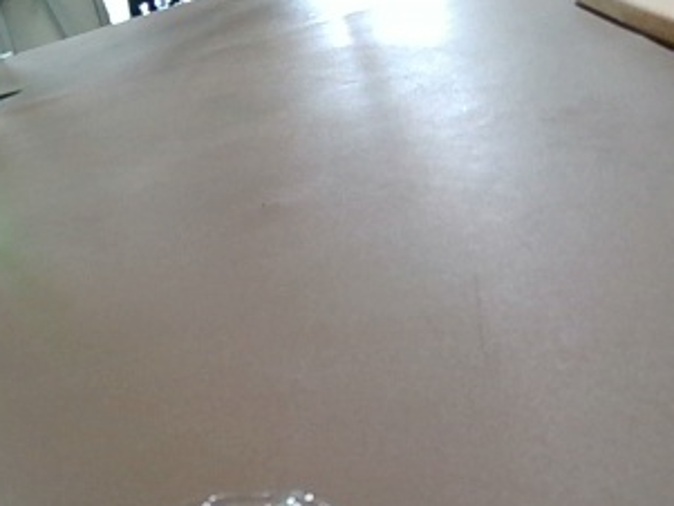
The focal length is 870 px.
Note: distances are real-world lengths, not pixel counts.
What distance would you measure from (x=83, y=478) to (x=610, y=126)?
28.2 cm

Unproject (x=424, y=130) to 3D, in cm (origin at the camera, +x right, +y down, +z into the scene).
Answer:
(4.9, -6.7, 48.5)

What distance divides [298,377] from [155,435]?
0.048 metres

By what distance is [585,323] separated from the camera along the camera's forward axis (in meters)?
0.256

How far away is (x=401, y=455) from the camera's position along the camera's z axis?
22.3 cm

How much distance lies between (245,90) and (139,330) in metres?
0.428

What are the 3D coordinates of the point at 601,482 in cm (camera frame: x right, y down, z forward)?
(6.0, 5.2, 19.2)

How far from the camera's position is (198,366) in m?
0.304

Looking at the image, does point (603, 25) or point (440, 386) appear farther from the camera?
point (603, 25)

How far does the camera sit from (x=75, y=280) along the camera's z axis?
0.422 meters

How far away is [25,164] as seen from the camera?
2.337ft

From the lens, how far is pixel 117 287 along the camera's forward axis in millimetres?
399

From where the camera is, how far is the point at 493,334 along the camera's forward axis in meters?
0.265

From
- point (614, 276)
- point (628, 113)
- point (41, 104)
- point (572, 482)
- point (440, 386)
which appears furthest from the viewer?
point (41, 104)

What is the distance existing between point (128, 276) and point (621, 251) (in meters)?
0.226

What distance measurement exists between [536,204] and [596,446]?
16.0 centimetres

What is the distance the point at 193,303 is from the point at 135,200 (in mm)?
184

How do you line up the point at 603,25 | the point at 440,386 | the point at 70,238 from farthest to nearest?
the point at 603,25 → the point at 70,238 → the point at 440,386

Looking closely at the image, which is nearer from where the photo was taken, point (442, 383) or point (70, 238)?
point (442, 383)

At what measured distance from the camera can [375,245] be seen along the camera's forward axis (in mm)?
357

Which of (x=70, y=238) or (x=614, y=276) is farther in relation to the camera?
(x=70, y=238)

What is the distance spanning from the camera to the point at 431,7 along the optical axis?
0.853 metres

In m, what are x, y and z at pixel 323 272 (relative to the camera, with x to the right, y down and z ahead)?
(-0.005, 0.008, 0.347)
